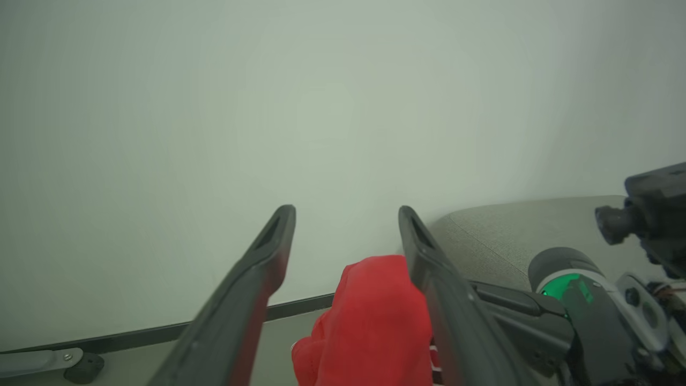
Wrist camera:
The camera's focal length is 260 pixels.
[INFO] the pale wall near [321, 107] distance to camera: 19.4 in
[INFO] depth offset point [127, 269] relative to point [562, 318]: 14.1 in
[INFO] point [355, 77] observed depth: 19.2 in
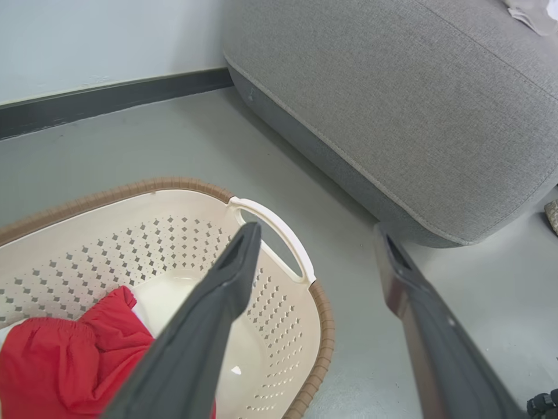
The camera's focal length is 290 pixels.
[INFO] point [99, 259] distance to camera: 10.6 in
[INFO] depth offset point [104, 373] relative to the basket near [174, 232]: -2.6 in
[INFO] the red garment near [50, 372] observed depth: 8.5 in
